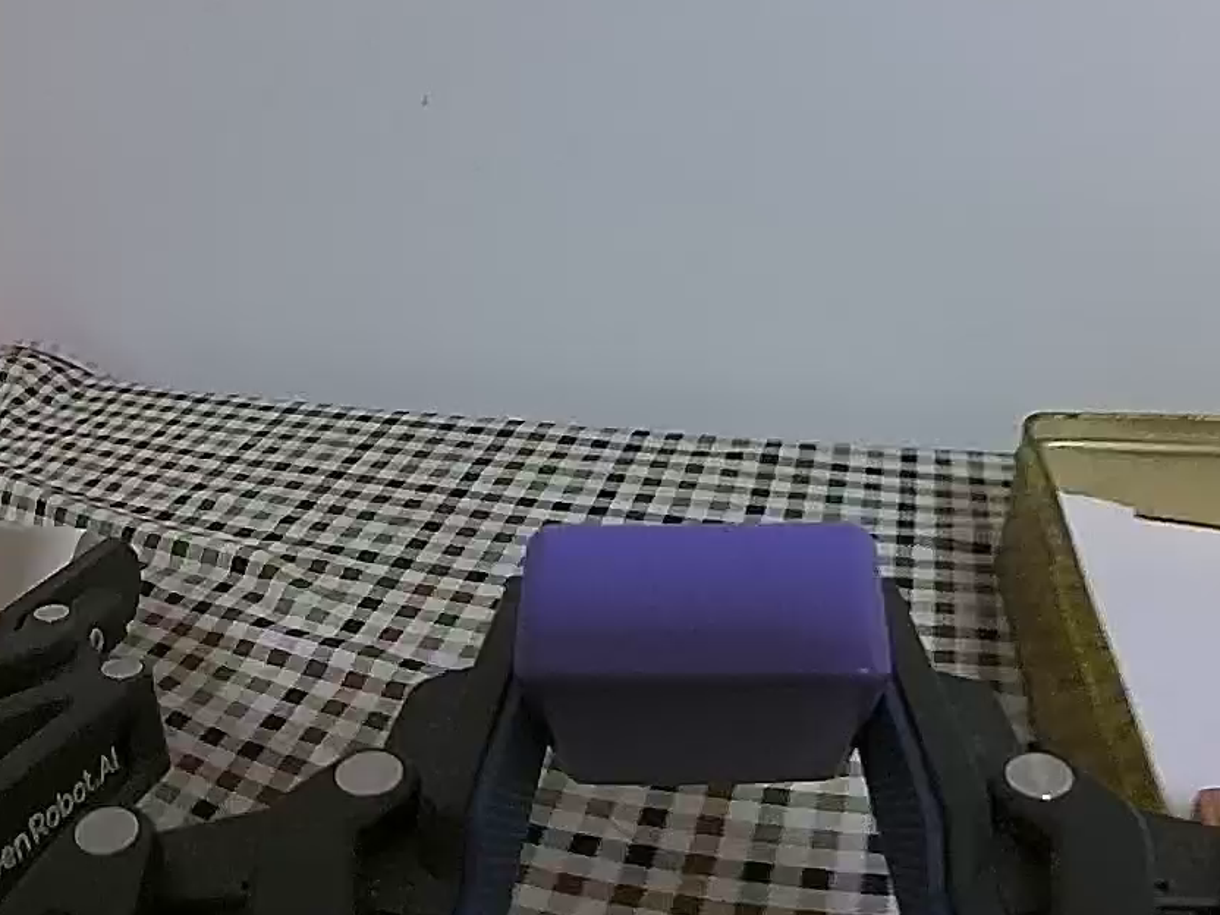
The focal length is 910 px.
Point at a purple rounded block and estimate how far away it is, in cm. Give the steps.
Position in the image: (672, 653)
Endpoints: (515, 654), (889, 654)
Size in pixels = 889 - 515 = 374 px
True size ~ 3.7 cm
Distance = focal length * true size / size in pixels = 910 * 3.7 / 374 = 9.0 cm
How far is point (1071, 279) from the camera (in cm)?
36.0
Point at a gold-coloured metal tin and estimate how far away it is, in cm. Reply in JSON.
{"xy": [1063, 653], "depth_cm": 20.9}
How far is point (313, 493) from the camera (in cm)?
34.5
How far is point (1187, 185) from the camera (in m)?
0.335
